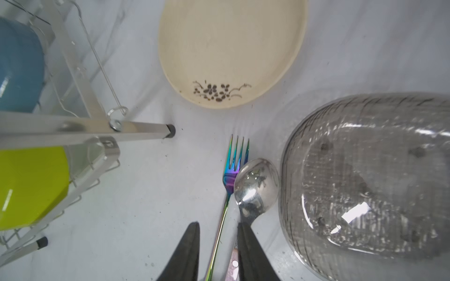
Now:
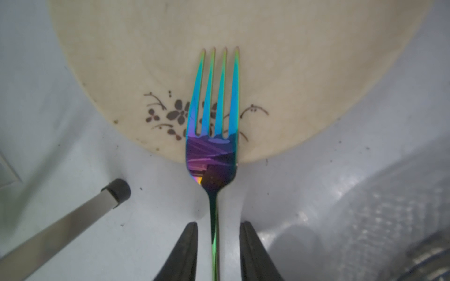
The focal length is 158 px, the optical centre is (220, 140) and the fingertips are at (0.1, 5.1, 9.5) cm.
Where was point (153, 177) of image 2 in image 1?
[190, 121]
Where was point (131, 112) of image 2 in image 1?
[187, 88]
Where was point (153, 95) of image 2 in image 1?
[197, 82]
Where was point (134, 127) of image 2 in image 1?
[188, 94]
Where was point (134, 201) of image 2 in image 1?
[177, 138]
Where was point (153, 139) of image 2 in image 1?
[197, 99]
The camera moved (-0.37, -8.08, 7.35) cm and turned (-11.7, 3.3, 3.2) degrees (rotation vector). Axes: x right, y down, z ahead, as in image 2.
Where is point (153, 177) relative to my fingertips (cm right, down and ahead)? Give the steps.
Match in image 1: (190, 121)
Lens distortion: small
With the camera's turn undone = (190, 121) rotated by (11.7, -3.3, -3.2) degrees = (177, 89)
Shift in y = 89 - 177 = -88 px
Pixels from centre = 89 - 140 = -51 px
Depth = (focal length × move down - pixels from centre × move ahead) / shift = (158 × (-8.08) - (-51) × 7.35) / (-88) = (-1276.64 - (-374.85)) / (-88) = -901.79 / (-88) = 10.2 cm
Right of the camera = (x - centre x) × depth / focal length = (153 - 220) × 10.2 / 158 = -4.3 cm
Down from the camera = (y - centre y) × depth / focal length = (177 - 140) × 10.2 / 158 = 2.4 cm
From the fingertips = (right, down, depth) - fingertips = (-4.3, 2.4, 10.2) - (0.1, 5.1, 9.5) = (-4.4, -2.7, 0.7) cm
Would the fingertips close on that exact spot? no
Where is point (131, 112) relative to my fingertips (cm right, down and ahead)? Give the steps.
Match in image 1: (187, 88)
Lens distortion: small
With the camera's turn undone = (187, 88) rotated by (11.7, -3.3, -3.2) degrees = (170, 50)
Shift in y = 50 - 112 = -62 px
Pixels from centre = 50 - 140 = -90 px
Depth = (focal length × move down - pixels from centre × move ahead) / shift = (158 × (-8.08) - (-90) × 7.35) / (-62) = (-1276.64 - (-661.5)) / (-62) = -615.14 / (-62) = 9.9 cm
Right of the camera ≈ -5.7 cm
Down from the camera ≈ -1.6 cm
From the fingertips = (right, down, depth) - fingertips = (-5.7, -1.6, 9.9) - (0.1, 5.1, 9.5) = (-5.8, -6.7, 0.4) cm
Would the fingertips close on that exact spot? no
